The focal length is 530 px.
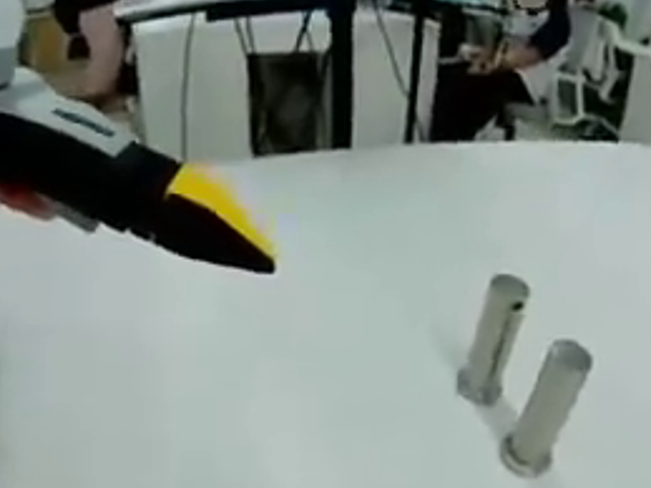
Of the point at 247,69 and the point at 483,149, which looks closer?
the point at 483,149

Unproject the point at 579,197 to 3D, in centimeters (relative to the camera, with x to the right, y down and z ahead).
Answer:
(26.1, -5.5, 50.4)

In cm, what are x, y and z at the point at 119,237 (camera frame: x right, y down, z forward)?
(-15.6, -0.8, 38.5)

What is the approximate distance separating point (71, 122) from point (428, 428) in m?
0.205

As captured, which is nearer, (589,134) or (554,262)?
(554,262)

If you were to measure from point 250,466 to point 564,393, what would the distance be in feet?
0.449

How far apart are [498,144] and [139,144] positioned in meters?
0.522

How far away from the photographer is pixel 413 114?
1.845 meters

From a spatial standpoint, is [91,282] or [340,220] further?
[340,220]

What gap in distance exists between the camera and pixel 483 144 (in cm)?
61.5

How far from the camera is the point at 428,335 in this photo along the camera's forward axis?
0.982ft

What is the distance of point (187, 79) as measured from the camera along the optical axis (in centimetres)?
186.1

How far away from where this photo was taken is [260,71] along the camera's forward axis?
193.6 cm

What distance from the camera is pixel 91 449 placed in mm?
212

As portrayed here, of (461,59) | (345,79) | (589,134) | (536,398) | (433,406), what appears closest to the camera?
(536,398)

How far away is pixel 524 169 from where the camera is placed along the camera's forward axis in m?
0.553

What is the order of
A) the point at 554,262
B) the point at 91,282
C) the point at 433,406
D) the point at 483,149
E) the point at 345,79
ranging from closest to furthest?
1. the point at 433,406
2. the point at 91,282
3. the point at 554,262
4. the point at 483,149
5. the point at 345,79

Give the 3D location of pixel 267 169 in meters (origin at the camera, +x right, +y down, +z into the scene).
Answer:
(-0.053, -0.071, 0.502)

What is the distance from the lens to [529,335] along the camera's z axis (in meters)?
0.305

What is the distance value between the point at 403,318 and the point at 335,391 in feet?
0.246

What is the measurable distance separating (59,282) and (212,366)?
0.141m

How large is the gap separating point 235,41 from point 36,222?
5.138 ft

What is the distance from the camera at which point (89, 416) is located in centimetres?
23.0
